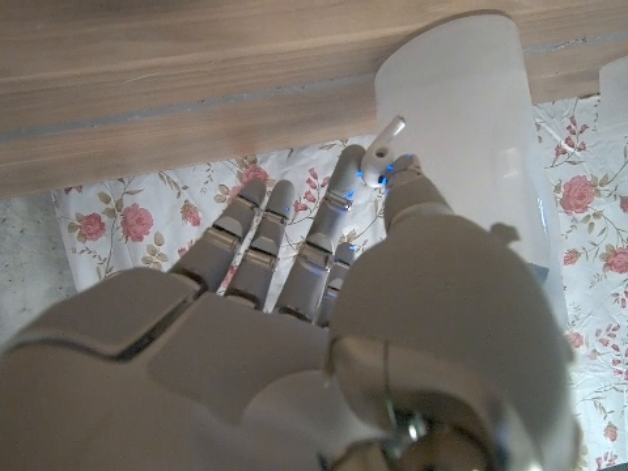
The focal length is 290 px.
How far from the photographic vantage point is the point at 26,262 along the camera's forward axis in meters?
0.588

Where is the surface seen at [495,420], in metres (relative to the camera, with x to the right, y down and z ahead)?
(0.025, 0.024, 0.040)

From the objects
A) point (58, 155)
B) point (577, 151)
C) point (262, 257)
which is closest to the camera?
point (262, 257)

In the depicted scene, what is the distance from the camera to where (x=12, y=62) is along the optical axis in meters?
0.196

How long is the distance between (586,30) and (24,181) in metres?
0.757

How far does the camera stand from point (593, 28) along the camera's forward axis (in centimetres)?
32.7

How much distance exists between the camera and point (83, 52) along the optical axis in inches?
7.93

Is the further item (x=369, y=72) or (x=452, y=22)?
(x=369, y=72)

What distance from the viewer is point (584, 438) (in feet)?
2.315

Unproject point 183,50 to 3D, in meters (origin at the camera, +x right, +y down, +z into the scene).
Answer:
(-0.096, -0.126, 0.219)

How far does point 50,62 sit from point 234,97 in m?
0.148

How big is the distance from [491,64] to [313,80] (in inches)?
6.41

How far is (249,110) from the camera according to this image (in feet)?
1.160

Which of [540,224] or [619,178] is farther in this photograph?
[619,178]

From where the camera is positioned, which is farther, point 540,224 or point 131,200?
point 131,200

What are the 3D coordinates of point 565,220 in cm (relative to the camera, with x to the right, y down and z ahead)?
(57.6, -3.1, 66.7)

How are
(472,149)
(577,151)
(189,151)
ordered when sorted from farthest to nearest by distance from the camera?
(577,151) > (189,151) > (472,149)

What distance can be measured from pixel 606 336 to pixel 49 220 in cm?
131.0

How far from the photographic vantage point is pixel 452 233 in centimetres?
6.5

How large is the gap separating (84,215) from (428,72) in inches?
24.88

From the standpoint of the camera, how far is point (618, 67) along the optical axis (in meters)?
0.443

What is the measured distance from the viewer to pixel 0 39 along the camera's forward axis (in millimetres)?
177

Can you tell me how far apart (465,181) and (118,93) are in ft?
1.019
